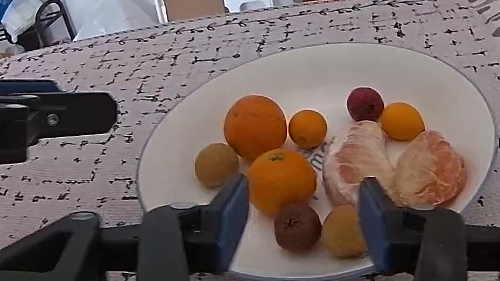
- Which way should the gripper drift, left or right, to bump into the yellowish fruit near (345, 231)? Format: JSON
- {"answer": "right"}
- With a dark bar growing down from the image's top, would the red fruit near (365, 103) stay uncovered longer than the yellowish fruit near (345, 231)? Format: JSON
- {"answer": "no"}
